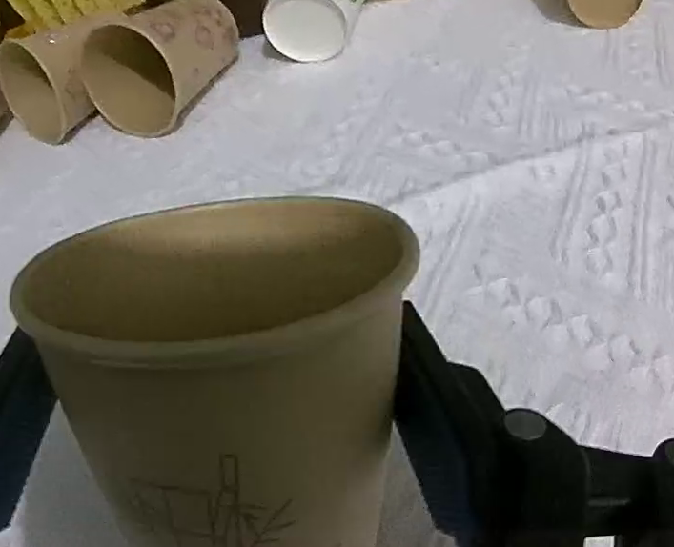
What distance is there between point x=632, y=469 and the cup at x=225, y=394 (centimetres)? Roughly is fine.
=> About 6 centimetres.
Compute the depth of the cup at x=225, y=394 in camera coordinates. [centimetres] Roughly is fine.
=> About 7 centimetres.
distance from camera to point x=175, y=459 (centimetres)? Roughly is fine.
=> About 8 centimetres.
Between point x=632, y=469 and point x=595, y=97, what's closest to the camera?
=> Point x=632, y=469.
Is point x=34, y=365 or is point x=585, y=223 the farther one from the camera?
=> Point x=585, y=223.
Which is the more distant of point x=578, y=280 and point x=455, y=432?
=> Point x=578, y=280.
